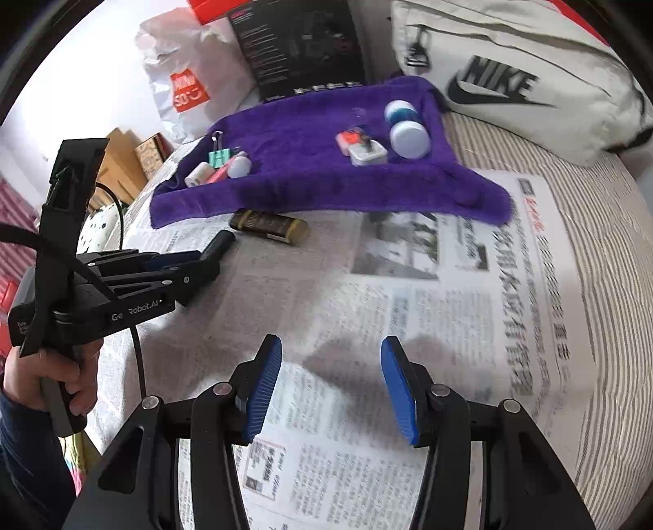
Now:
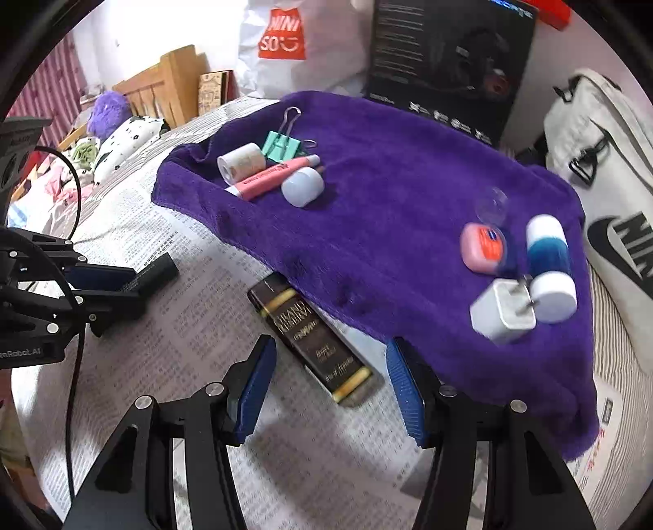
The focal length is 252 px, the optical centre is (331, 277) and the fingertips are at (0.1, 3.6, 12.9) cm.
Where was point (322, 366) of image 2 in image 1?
[274, 228]
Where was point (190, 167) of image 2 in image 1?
[171, 191]
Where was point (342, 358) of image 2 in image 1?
[283, 220]
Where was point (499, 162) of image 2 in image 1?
[358, 92]
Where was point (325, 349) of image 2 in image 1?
[273, 221]
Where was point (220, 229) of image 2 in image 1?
[203, 210]
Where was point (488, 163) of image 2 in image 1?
[350, 97]
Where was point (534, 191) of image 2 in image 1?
[390, 94]
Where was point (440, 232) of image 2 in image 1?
[327, 149]
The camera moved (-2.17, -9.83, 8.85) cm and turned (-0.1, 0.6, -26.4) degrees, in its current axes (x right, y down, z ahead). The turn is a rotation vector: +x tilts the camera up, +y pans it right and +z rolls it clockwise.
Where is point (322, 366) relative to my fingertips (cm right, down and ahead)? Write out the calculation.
Same point in image 1: (274, 228)
Lens distortion: small
With the camera's turn undone = (274, 228) rotated by (0.1, -0.6, 26.4) degrees = (299, 207)
Disparity in y = 207 − 366 = -159 px
Pixels from centre = 207 − 277 = -70 px
Depth = (focal length × move down − pixels from centre × move ahead) / disparity = (252 × (-9.83) − (-70) × 8.85) / (-159) = (-2477.16 − (-619.5)) / (-159) = -1857.66 / (-159) = 11.7 cm
Right of the camera ≈ -0.4 cm
Down from the camera ≈ 4.3 cm
From the fingertips = (right, down, depth) − fingertips = (-0.4, 4.3, 11.7) − (0.1, 3.6, 12.9) = (-0.5, 0.7, -1.2) cm
Would closing now pinch that exact spot? yes
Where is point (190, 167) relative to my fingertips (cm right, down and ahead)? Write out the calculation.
Same point in image 1: (171, 191)
Lens distortion: too large to triangulate
Depth by eye ≈ 17.5 cm
Right of the camera ≈ -12.0 cm
Down from the camera ≈ -9.4 cm
From the fingertips = (right, down, depth) − fingertips = (-12.0, -9.4, 17.5) − (0.1, 3.6, 12.9) = (-12.1, -13.0, 4.6) cm
Would closing now pinch that exact spot? no
